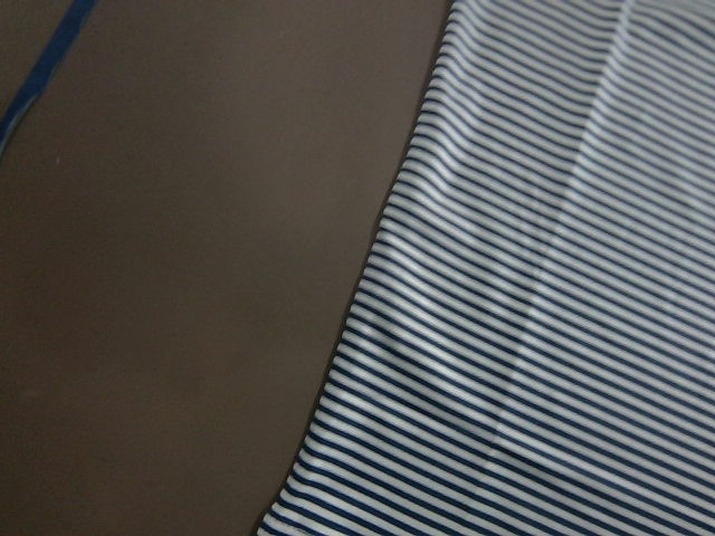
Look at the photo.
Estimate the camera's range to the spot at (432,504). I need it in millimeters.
About 231mm.

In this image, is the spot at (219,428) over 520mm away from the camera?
No.

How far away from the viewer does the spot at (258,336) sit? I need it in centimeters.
About 23cm.

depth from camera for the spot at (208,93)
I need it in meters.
About 0.24m.

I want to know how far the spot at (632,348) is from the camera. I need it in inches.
About 10in.

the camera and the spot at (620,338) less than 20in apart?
Yes.

